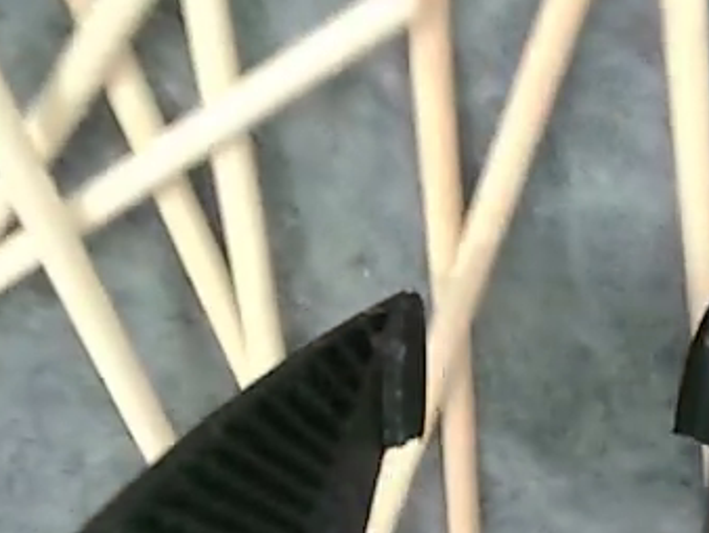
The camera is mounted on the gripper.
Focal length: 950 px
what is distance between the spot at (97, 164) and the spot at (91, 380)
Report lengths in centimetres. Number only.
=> 4.4
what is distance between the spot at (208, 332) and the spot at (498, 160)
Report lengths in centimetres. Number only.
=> 6.0
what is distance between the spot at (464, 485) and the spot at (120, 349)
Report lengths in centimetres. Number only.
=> 6.7
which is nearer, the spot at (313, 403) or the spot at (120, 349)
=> spot at (313, 403)
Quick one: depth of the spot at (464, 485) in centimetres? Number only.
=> 18.1
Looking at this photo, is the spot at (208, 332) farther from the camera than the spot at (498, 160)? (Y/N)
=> Y
